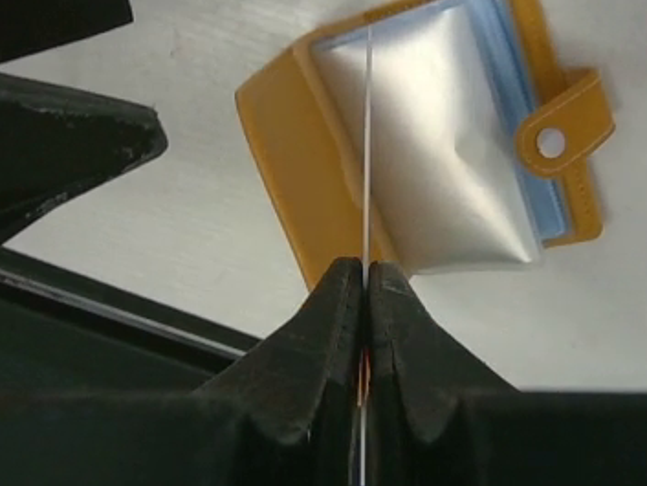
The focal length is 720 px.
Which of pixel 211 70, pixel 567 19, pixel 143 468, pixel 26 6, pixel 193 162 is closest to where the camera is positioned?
pixel 143 468

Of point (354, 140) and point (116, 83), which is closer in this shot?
point (354, 140)

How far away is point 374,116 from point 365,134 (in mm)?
10

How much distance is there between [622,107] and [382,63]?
0.279ft

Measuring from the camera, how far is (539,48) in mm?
237

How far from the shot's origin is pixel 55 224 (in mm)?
341

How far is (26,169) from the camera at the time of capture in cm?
15.4

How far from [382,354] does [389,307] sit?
0.019 meters

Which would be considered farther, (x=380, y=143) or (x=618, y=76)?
(x=380, y=143)

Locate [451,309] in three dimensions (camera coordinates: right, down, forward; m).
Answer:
(0.054, 0.027, 0.302)

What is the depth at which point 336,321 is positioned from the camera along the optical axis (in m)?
0.106

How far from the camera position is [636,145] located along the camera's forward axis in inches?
9.62

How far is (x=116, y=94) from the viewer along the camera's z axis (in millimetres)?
296

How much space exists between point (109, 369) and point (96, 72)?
0.158 meters

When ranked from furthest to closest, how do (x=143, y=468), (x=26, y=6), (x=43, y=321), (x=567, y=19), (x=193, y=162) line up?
(x=43, y=321) > (x=193, y=162) > (x=567, y=19) > (x=26, y=6) > (x=143, y=468)

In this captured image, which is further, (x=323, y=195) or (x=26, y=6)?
(x=323, y=195)

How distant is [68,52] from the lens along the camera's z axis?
0.959 ft

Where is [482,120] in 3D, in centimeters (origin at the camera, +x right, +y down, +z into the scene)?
(5.8, -4.4, 25.5)

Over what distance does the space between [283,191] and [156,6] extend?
0.108 m

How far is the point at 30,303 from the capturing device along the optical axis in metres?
0.374

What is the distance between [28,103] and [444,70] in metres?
0.148

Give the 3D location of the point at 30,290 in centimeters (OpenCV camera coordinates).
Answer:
(-14.4, 2.3, 37.0)

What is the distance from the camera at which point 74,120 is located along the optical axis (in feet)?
0.495
